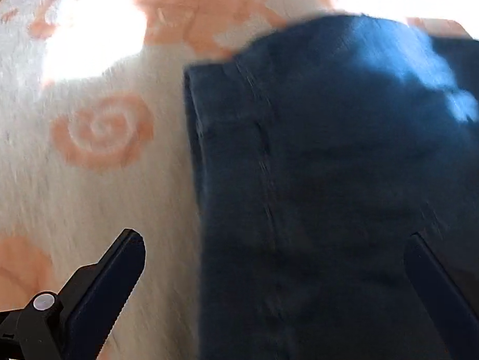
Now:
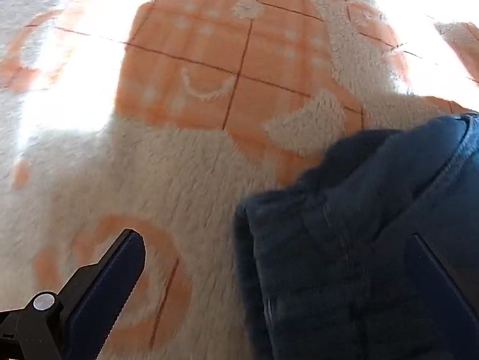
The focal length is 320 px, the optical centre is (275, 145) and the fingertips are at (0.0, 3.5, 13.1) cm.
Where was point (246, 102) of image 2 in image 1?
[201, 24]
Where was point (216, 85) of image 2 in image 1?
[181, 16]
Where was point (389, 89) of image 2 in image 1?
[311, 11]
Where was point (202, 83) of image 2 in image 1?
[172, 16]
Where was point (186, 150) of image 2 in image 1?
[160, 53]
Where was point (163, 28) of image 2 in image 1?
out of view
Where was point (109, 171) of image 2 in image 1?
[110, 75]
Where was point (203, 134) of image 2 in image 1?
[171, 43]
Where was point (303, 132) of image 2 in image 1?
[239, 37]
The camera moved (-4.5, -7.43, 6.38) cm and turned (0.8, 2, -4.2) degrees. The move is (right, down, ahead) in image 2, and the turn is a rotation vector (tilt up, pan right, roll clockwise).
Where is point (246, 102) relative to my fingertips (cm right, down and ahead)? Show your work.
Match in image 1: (201, 24)
Lens distortion: too large to triangulate
Estimated depth ≈ 17.4 cm
Right of the camera = (x − centre x) × depth / focal length = (246 − 275) × 17.4 / 320 = -1.6 cm
Down from the camera = (y − centre y) × depth / focal length = (102 − 145) × 17.4 / 320 = -2.3 cm
Offset = (right, down, depth) − fingertips = (-1.6, -2.3, 17.4) − (0.0, 3.5, 13.1) = (-1.6, -5.8, 4.3) cm
Between the fingers? no
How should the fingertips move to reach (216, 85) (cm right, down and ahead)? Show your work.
Match in image 1: (181, 16)
Lens distortion: too large to triangulate
Estimated depth ≈ 17.7 cm
Right of the camera ≈ -3.4 cm
Down from the camera ≈ -3.4 cm
Offset = (right, down, depth) − fingertips = (-3.4, -3.4, 17.7) − (0.0, 3.5, 13.1) = (-3.4, -6.9, 4.6) cm
Between the fingers? no
